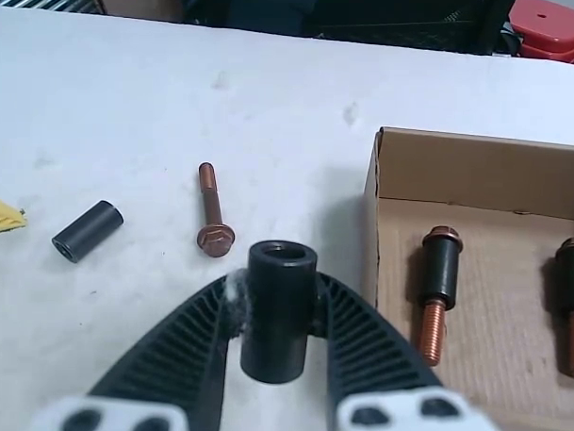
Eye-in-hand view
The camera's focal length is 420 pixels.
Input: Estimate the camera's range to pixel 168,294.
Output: Approx. 22.5 cm.
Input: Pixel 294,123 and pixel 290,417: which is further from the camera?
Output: Pixel 294,123.
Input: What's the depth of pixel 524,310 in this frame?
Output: Approx. 21.0 cm.
